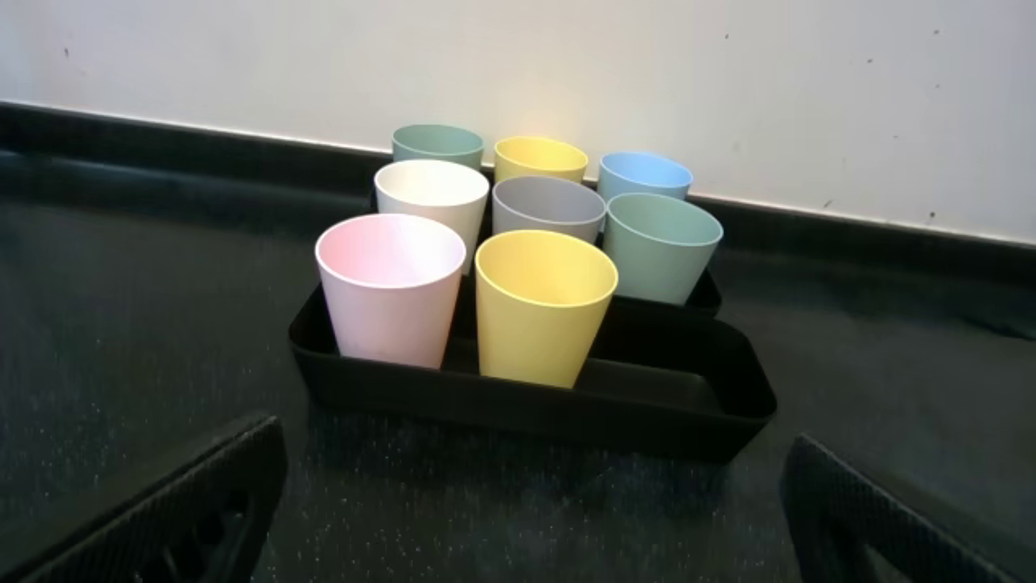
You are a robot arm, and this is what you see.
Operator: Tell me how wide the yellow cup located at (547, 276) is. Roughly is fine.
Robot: 6 cm
